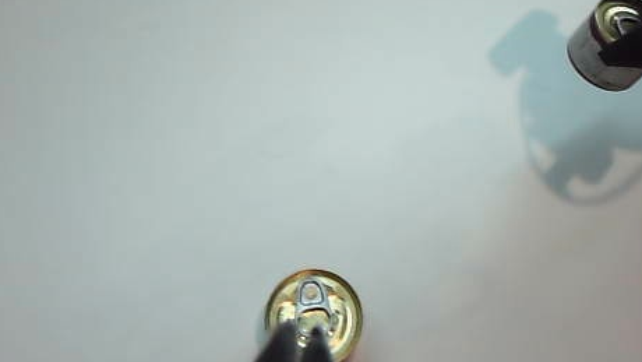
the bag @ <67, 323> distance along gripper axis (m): Can't see any bag.
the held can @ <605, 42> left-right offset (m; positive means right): 0.159
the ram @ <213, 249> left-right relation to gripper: No ram visible.
